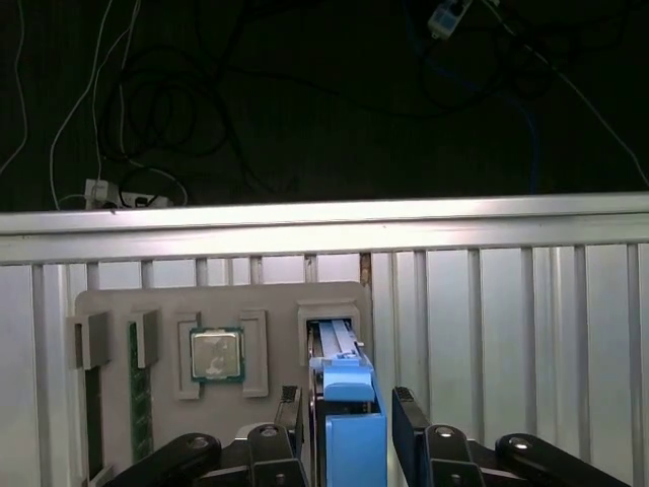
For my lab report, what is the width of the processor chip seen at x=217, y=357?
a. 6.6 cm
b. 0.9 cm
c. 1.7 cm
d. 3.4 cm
d. 3.4 cm
